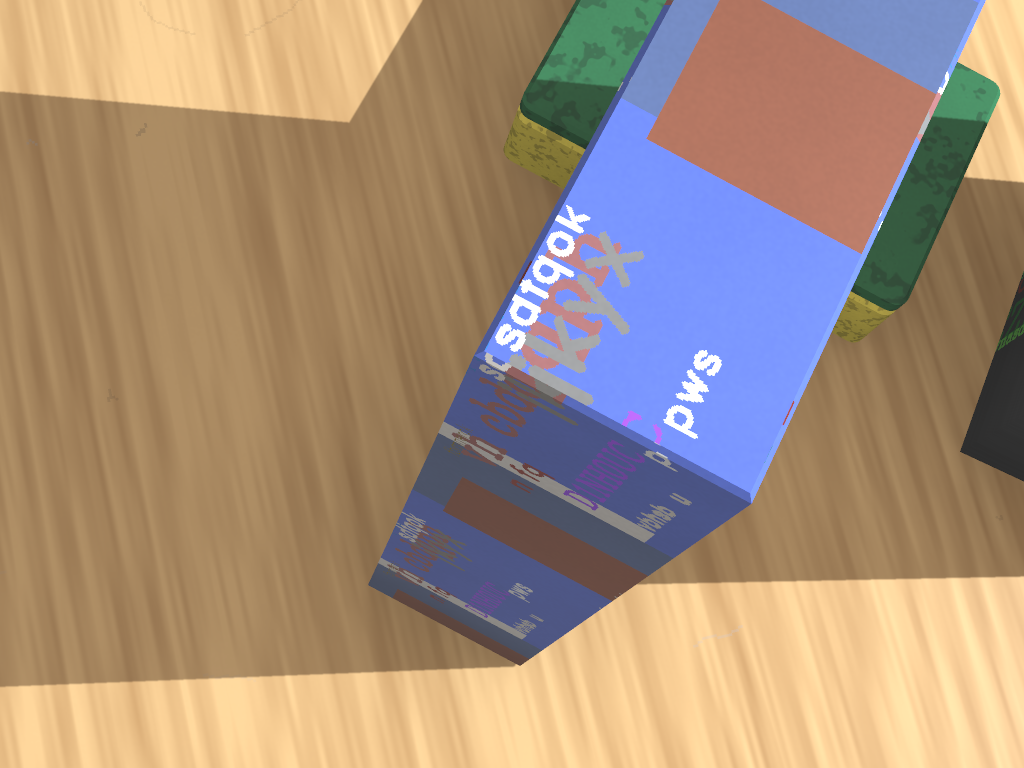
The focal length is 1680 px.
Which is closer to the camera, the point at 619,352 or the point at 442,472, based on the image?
the point at 619,352

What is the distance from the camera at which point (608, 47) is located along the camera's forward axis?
365mm

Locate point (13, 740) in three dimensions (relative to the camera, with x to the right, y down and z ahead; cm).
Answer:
(-10.0, 7.1, 33.6)

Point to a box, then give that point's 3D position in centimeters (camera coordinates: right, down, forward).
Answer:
(669, 309), at (1.9, -0.9, 19.9)

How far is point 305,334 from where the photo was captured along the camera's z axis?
0.368 metres

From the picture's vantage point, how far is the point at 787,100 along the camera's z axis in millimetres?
209

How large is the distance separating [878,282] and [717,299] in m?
0.169

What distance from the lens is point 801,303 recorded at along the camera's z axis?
0.201m

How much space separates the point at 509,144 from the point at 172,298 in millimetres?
82

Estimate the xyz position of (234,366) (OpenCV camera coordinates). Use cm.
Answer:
(-6.0, -0.4, 36.4)

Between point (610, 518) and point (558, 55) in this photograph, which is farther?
point (558, 55)

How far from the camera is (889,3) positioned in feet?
0.704

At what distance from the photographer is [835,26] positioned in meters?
0.213

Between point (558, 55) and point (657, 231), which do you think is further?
point (558, 55)

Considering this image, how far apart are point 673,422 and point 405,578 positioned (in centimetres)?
14.4

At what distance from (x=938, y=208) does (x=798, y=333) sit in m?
0.179

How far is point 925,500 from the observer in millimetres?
380

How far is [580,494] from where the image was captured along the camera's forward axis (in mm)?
223
